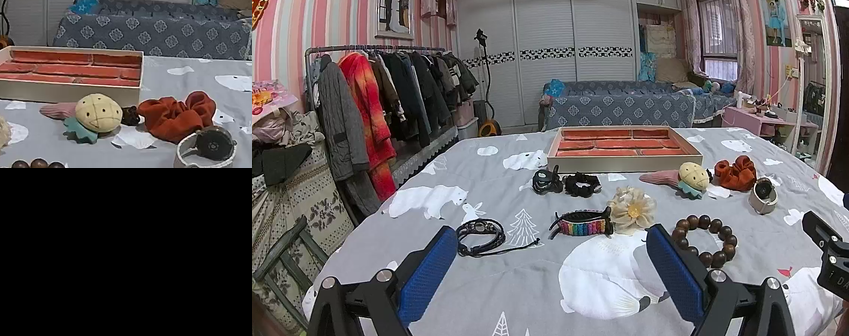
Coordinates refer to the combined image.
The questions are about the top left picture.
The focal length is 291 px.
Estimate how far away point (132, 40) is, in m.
1.84
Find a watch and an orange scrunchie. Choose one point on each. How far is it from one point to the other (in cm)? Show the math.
Watch: at (204, 155), depth ~ 33.2 cm
Orange scrunchie: at (176, 115), depth ~ 38.2 cm
Offset across the image ~ 5.3 cm
Depth offset = 38.2 - 33.2 = 5.0 cm
Distance = sqrt(offset across the image**2 + depth offset**2) = sqrt(5.3**2 + 5.0**2) = 7.3 cm
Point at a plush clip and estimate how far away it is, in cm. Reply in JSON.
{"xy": [97, 115], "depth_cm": 35.6}
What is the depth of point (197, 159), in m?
0.33
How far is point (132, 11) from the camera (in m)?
3.40
